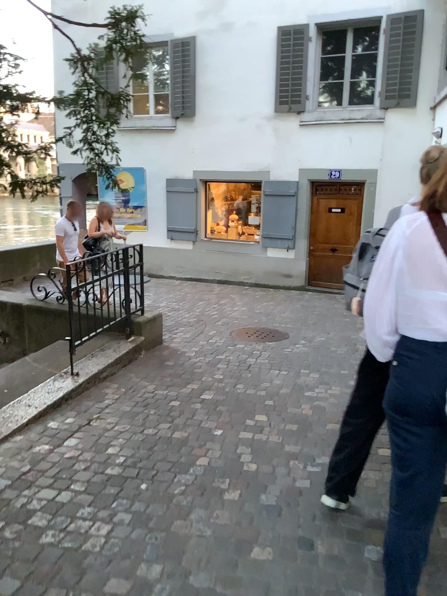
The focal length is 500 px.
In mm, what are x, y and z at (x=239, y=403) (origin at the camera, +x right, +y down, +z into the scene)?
(132, 856, 3818)

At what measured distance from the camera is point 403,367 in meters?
1.52

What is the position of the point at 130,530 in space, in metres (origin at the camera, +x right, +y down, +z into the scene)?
(-0.42, 1.10, 2.28)

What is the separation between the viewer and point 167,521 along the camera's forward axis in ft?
7.71

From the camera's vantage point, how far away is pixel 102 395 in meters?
3.96

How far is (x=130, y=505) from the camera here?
249cm

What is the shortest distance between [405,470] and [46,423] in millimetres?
2590

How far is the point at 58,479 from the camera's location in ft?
8.93

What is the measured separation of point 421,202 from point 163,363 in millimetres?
3675

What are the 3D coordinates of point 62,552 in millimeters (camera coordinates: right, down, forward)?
(-687, 1120, 2135)

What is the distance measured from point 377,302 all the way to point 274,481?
4.98ft

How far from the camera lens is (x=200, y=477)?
2744mm

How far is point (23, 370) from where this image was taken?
14.0 ft

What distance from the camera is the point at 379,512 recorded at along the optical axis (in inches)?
96.3

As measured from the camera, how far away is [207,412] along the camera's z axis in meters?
3.64

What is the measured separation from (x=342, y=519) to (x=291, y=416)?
3.92 feet

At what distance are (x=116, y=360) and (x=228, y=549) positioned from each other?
2773mm
